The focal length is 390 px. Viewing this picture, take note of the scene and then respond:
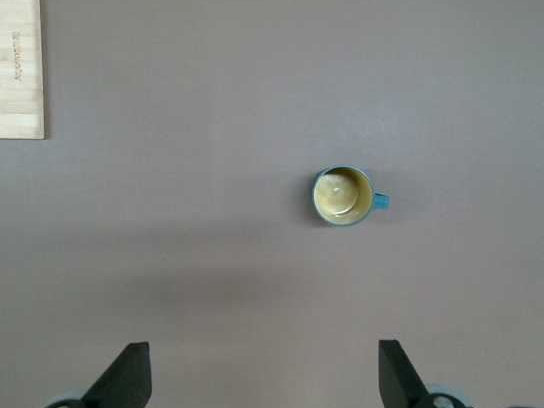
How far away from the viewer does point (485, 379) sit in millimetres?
614

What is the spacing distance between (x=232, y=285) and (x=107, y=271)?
201mm

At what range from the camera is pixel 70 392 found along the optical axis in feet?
2.131

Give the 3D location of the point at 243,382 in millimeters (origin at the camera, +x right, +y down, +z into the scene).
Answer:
(-46, 293, 635)

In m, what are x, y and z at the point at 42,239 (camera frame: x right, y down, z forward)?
(-0.364, 0.057, 0.628)

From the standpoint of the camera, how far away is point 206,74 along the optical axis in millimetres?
592

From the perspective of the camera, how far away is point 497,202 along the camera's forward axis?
587mm

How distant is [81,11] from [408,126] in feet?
1.719

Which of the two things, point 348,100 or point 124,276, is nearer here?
point 348,100

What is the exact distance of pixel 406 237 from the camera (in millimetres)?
600

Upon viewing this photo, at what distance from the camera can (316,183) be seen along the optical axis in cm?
57.9

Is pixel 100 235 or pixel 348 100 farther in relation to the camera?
pixel 100 235

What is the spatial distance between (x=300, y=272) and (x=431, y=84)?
35.3 cm

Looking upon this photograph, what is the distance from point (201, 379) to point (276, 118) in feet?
1.440

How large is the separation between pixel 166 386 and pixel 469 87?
2.222ft

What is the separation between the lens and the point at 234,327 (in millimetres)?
627

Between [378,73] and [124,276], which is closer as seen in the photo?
[378,73]

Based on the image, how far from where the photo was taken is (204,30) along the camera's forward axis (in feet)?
1.922

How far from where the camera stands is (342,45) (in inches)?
22.73

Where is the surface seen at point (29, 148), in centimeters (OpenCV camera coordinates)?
(-37.6, -8.6, 61.5)

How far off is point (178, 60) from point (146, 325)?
0.421 m
